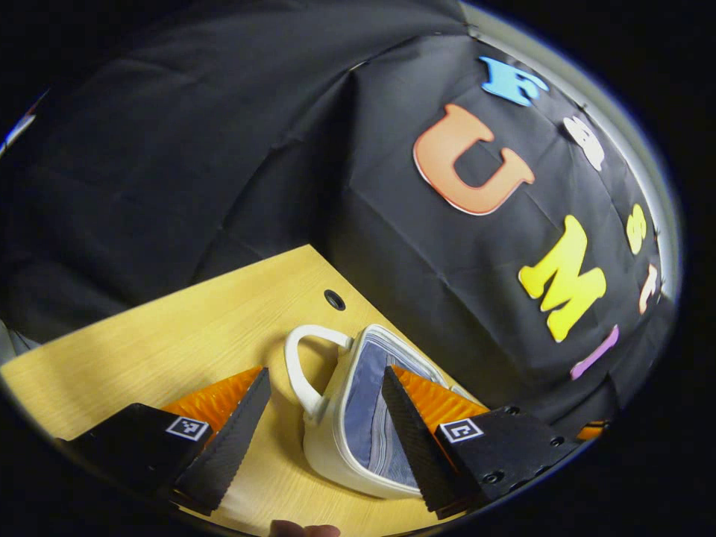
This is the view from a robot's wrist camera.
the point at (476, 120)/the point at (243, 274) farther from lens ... the point at (476, 120)
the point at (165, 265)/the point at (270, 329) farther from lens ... the point at (165, 265)
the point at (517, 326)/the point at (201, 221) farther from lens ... the point at (517, 326)
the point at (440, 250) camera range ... 51.8 centimeters
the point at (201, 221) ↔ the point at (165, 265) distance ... 16.8 centimeters
